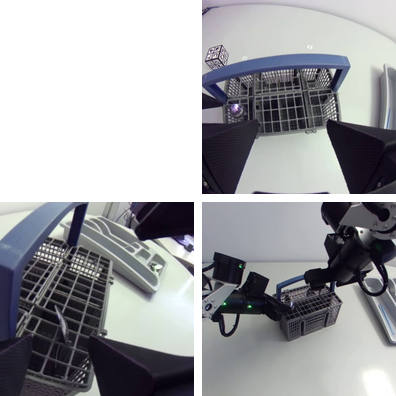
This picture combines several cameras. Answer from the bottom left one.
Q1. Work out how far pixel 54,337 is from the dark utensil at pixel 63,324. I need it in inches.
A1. approximately 0.6 inches

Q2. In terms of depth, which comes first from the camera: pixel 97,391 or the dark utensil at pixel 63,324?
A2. the dark utensil at pixel 63,324

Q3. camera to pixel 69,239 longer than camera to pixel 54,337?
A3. yes

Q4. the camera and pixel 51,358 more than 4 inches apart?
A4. yes

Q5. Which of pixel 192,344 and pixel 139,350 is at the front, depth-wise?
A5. pixel 139,350

